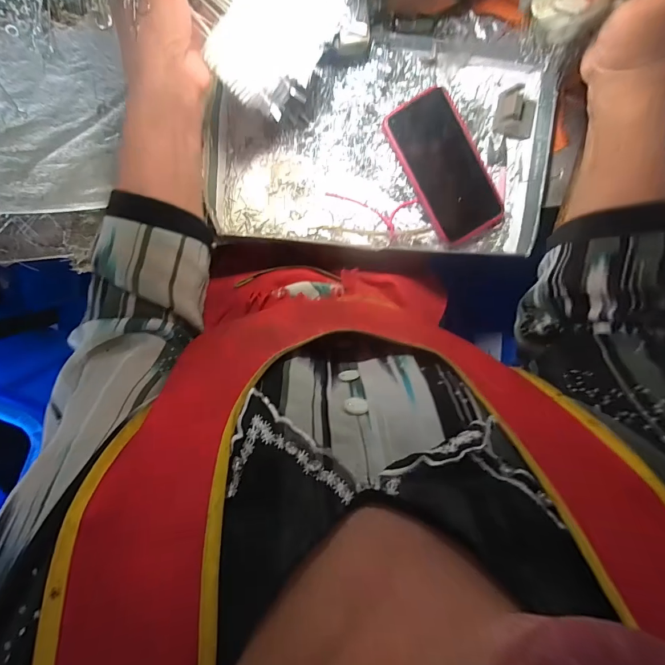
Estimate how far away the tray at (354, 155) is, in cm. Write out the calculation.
Edges: (207, 136), (552, 136)
Real size ≈ 37.0 cm
Size in the image = 552 - 207 = 345 px
Focal length ≈ 380 px
Depth = focal length * real size / size in the image = 380 * 37.0 / 345 = 40.8 cm
